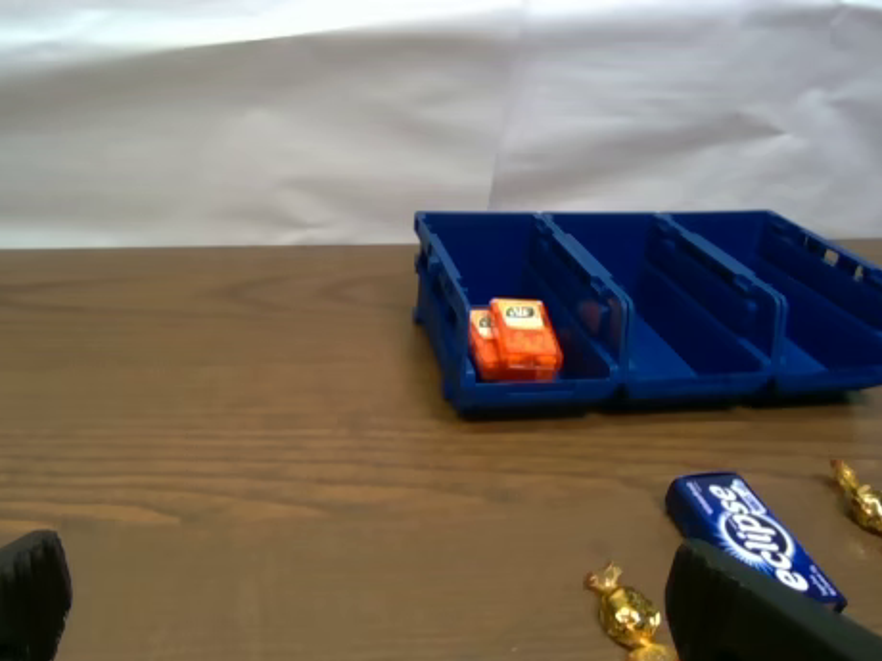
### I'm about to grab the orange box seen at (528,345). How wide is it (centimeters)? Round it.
The width across the orange box seen at (528,345) works out to 4 centimeters.

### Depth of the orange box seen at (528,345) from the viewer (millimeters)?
Seen from the camera, the orange box seen at (528,345) lies at a depth of 385 millimeters.

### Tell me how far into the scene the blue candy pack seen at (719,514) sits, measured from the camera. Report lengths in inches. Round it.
From the viewpoint of this photo, the blue candy pack seen at (719,514) is 12 inches away.

